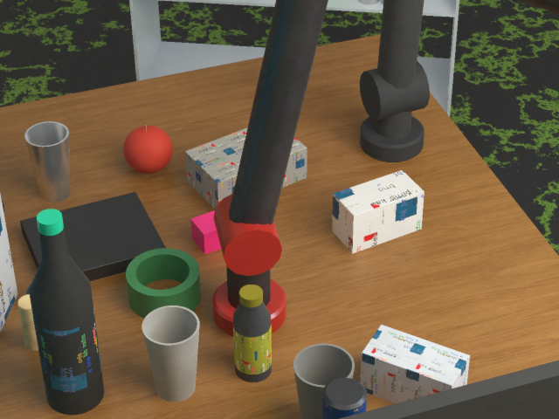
From where the camera sits, does the bottle @ x=252, y=336 lie nearer than the cup @ x=50, y=159? (Y/N) Answer: Y.
From where the camera sits, does the spot at pixel x=481, y=130 lie nearer than the spot at pixel x=108, y=211? (Y/N) Answer: N.
From where the camera sits, does the spot at pixel x=320, y=58 lie nearer than the spot at pixel x=487, y=366? (Y/N) Answer: N.
At what distance from the camera does the spot at pixel x=455, y=254 appear? Reply in plain English. Answer: It's roughly 2.01m from the lens.
Distance of the spot at pixel x=417, y=22 from the lens? Reply in plain English. Answer: The spot at pixel x=417, y=22 sits about 2.04m away.
